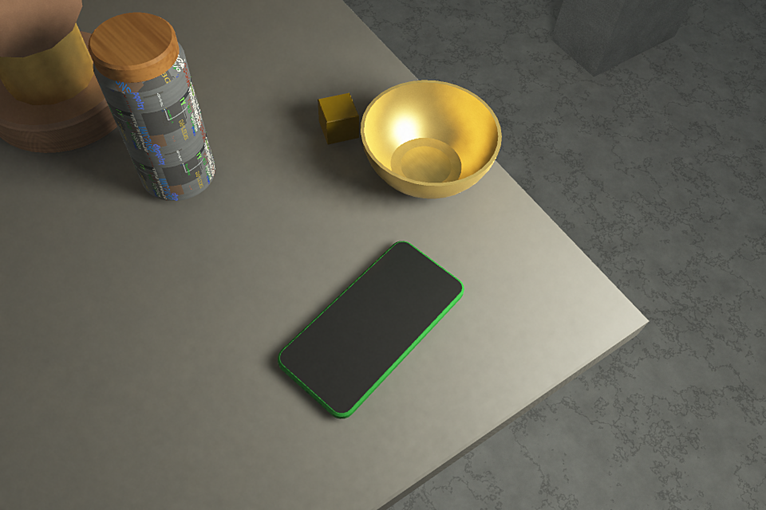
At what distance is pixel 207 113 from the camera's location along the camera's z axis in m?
0.621

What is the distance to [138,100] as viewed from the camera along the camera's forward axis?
45.9cm

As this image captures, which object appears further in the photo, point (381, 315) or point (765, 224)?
point (765, 224)

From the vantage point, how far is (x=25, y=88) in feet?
1.820

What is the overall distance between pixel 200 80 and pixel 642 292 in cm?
115.3

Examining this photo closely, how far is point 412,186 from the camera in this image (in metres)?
0.528

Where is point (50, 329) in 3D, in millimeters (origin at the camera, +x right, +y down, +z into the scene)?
(-252, 57, 498)

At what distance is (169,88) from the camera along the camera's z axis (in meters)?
0.464

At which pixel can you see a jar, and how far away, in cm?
[153,103], 46.5 cm

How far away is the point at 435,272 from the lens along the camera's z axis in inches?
20.83

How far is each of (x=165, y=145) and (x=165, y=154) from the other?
11 mm

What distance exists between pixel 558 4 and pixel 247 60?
5.236 feet

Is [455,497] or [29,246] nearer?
[29,246]

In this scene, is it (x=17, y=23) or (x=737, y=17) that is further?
(x=737, y=17)

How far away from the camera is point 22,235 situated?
54.1cm

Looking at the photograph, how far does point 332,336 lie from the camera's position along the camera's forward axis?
0.496 metres

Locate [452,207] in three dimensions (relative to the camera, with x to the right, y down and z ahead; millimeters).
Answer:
(60, -41, 574)

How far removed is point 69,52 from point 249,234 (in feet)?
0.704

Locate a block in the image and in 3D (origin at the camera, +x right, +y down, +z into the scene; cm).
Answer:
[338, 118], at (-3.9, -12.1, 58.4)
